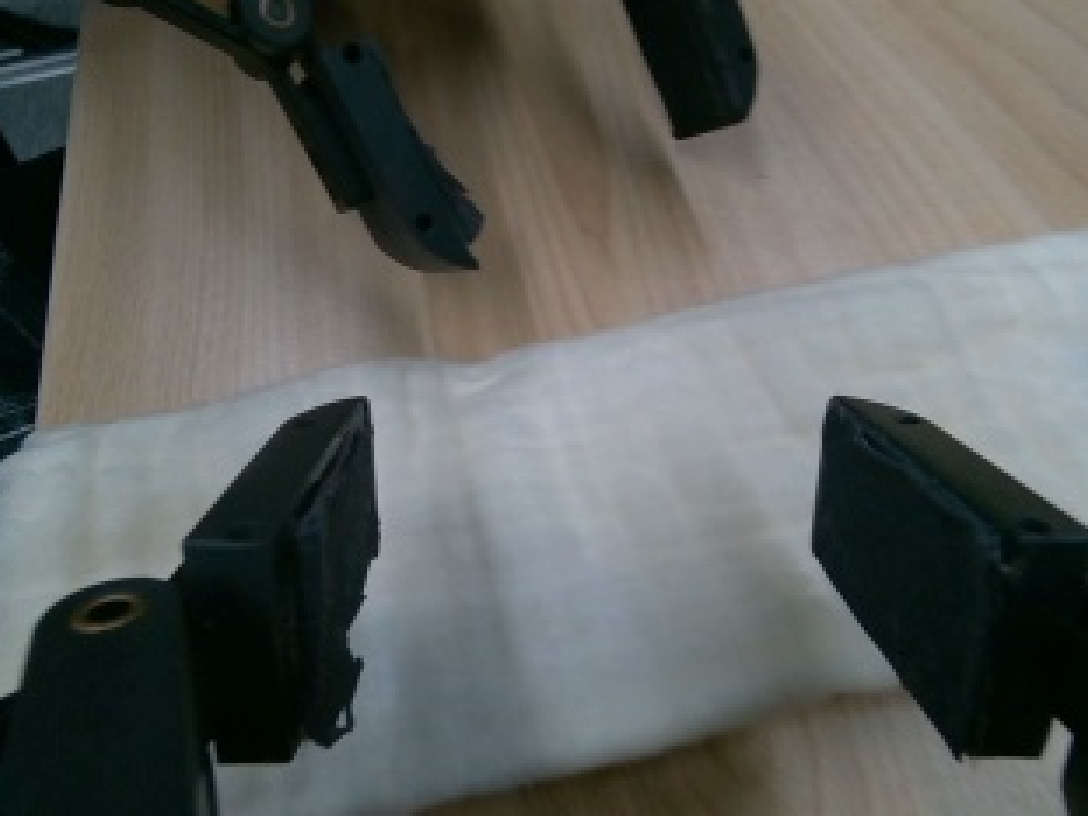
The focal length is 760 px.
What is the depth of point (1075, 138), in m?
0.166
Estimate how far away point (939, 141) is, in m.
0.169
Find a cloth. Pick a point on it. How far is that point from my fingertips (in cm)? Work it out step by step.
Where the fingertips would meet: at (590, 439), depth: about 11.2 cm
Cloth: at (599, 614), depth: about 12.5 cm
Forward = object depth - fingertip depth = 12.5 - 11.2 = 1.3 cm
Right of the fingertips: about 0.3 cm
Down from the fingertips: about 2.9 cm
Distance = sqrt(forward^2 + right^2 + down^2) = sqrt(1.3^2 + 0.3^2 + 2.9^2) = 3.2 cm
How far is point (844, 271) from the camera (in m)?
0.154
